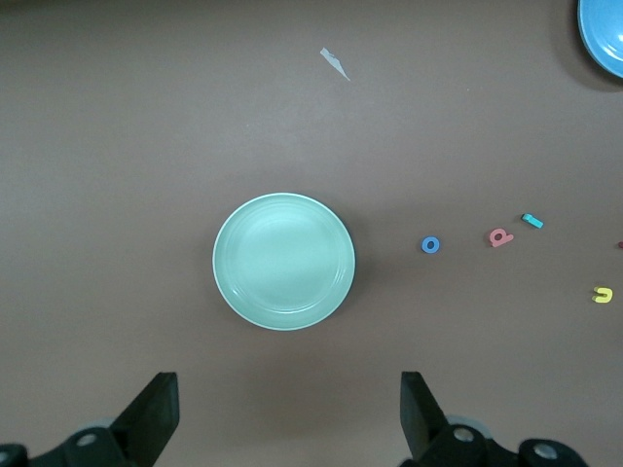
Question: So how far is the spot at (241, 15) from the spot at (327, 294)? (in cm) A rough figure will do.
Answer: 39 cm

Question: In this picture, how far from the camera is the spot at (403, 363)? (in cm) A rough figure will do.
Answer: 58 cm

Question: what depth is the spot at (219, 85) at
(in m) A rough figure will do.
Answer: 0.51 m

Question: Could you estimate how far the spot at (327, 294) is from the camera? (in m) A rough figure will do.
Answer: 0.55 m

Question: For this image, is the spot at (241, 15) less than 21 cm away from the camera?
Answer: no

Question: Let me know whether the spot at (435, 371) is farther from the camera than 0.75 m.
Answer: no

